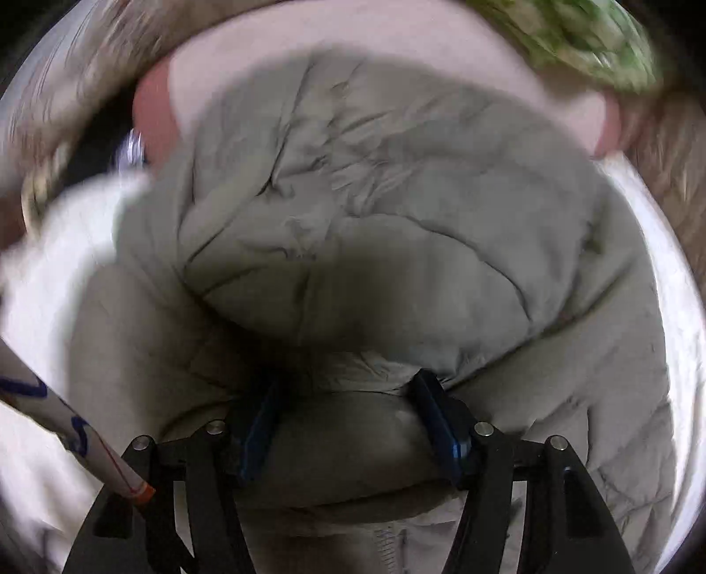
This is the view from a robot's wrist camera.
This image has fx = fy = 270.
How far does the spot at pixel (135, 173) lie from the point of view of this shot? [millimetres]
276 mm
